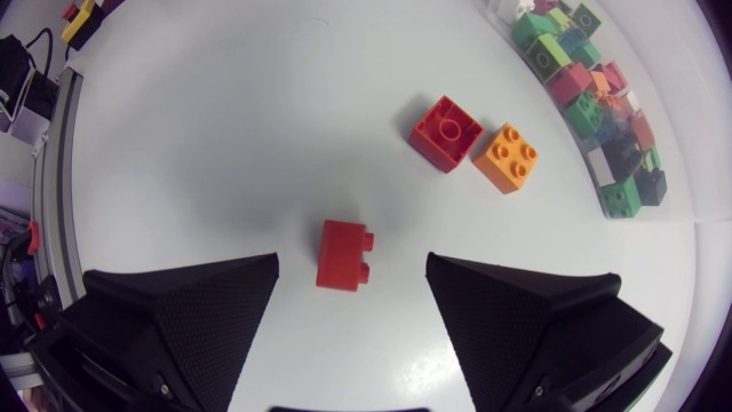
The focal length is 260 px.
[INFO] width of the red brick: 2.0 centimeters.
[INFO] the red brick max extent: 3.2 centimeters.
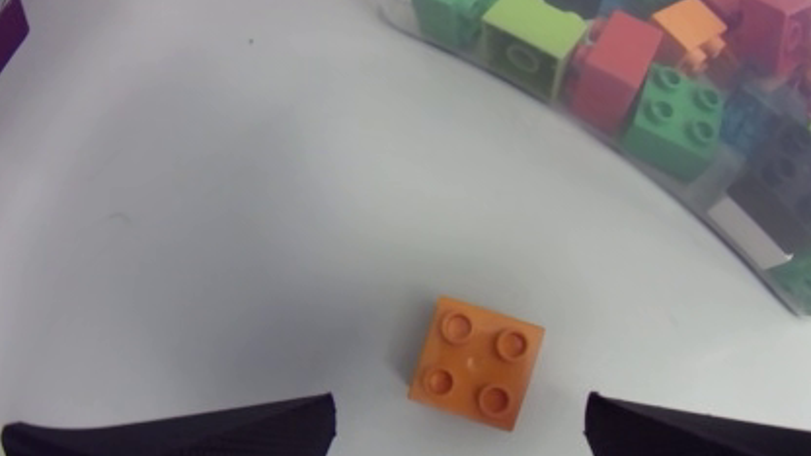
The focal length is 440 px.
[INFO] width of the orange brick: 3.2 centimeters.
